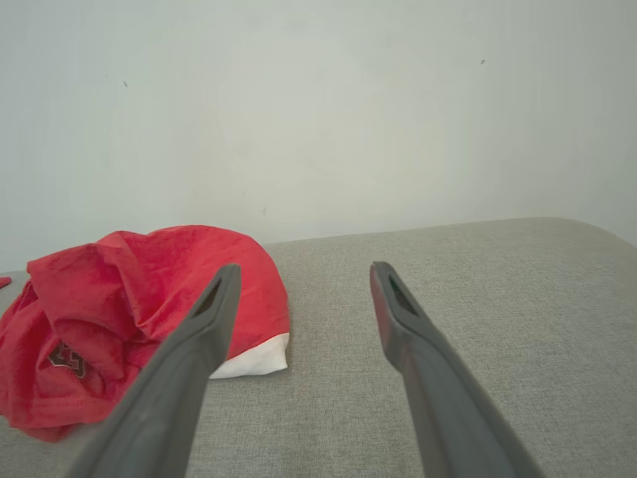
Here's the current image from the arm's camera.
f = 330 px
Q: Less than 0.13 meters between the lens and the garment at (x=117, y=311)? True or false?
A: false
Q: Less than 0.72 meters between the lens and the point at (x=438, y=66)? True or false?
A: true
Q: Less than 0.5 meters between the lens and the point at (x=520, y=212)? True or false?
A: false
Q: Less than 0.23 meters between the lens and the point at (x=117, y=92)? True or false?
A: false
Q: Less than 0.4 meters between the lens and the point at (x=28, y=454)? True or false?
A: true
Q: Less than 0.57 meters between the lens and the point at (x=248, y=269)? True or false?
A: true
